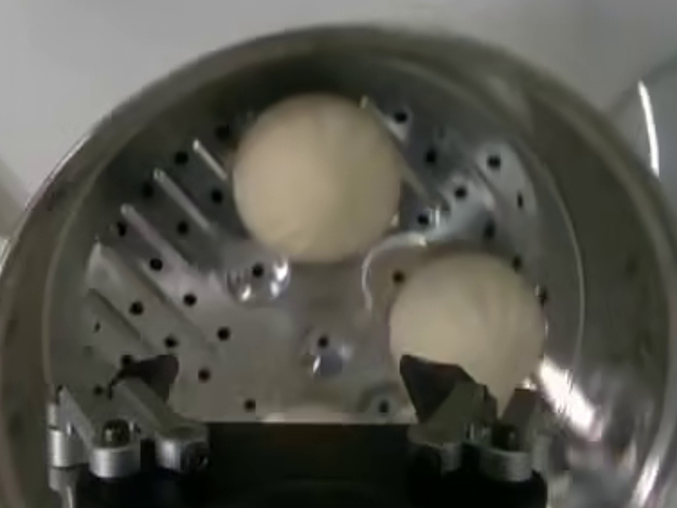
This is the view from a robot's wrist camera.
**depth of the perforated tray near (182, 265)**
The range from the camera to the perforated tray near (182, 265) is 289 millimetres.

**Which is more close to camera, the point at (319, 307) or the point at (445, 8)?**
When the point at (319, 307) and the point at (445, 8) are compared by distance to the camera, the closer is the point at (319, 307).

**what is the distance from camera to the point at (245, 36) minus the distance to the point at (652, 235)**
How much farther the point at (245, 36) is than the point at (652, 235) from the camera: 145 millimetres.

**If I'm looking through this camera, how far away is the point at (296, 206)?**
The camera's distance to the point at (296, 206) comes out to 243 millimetres.

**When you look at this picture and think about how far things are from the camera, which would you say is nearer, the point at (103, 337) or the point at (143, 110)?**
Comparing how far the point at (103, 337) and the point at (143, 110) are from the camera, the nearer is the point at (143, 110).

